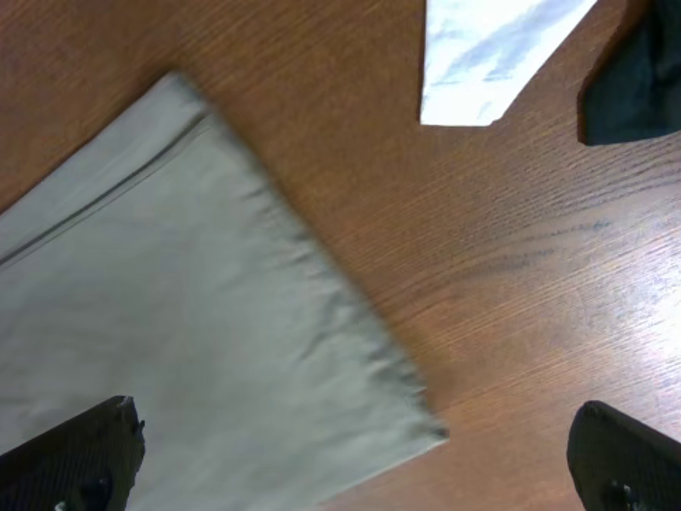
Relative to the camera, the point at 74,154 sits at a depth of 29.5cm.
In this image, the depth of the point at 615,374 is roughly 29.4cm.
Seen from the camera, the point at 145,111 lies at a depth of 27.9cm.
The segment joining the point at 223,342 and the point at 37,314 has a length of 14.2cm.
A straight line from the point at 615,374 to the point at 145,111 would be 34.0cm long.
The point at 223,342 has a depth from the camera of 32.7cm.
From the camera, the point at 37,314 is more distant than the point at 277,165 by 6.4cm.
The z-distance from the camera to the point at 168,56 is 26.6cm.
